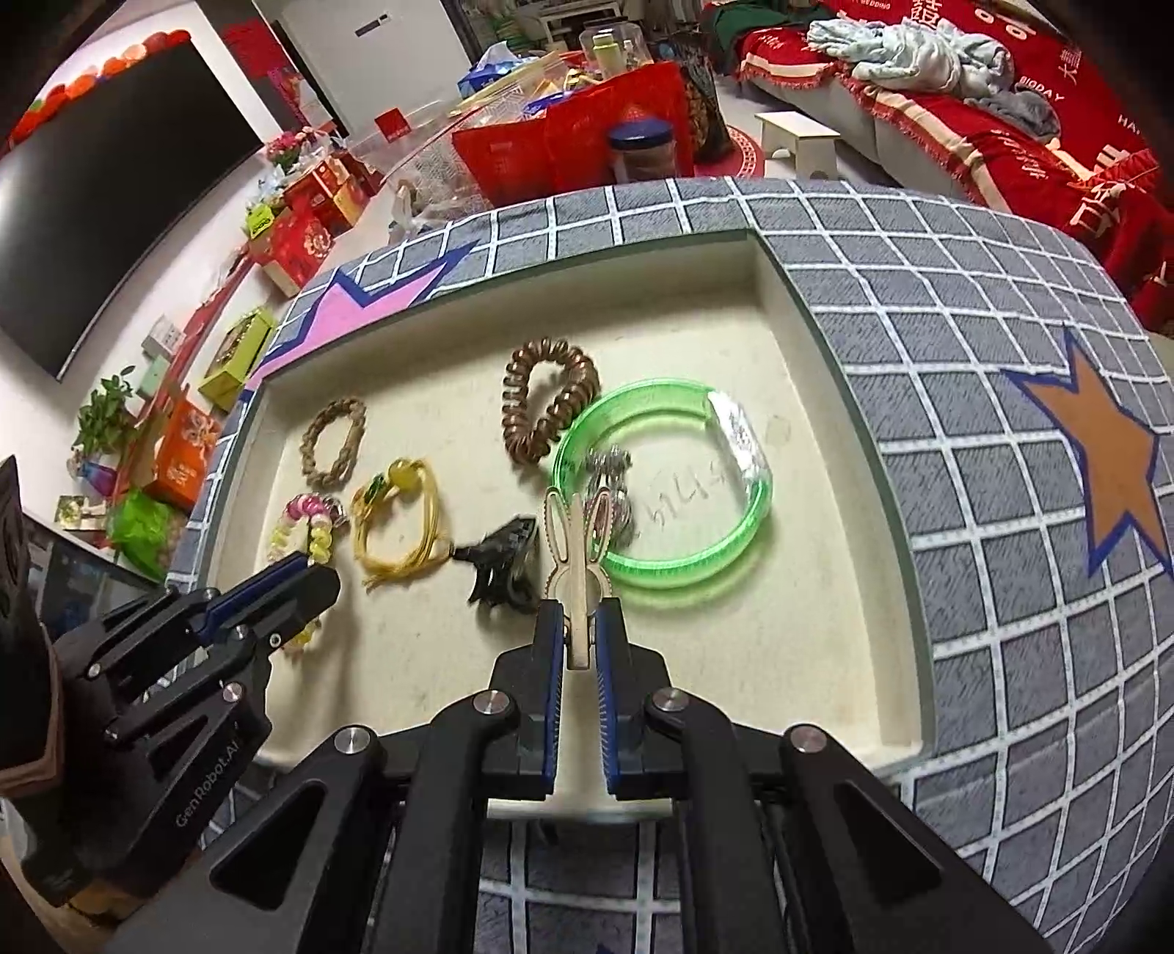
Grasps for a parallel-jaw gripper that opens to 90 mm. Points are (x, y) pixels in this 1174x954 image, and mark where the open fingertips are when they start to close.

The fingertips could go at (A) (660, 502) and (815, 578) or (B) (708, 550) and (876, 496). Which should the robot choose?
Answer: A

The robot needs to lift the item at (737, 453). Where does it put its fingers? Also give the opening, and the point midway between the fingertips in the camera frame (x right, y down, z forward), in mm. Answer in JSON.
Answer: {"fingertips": [[700, 515], [793, 509]], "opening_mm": 33, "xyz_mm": [58, 4, 143]}

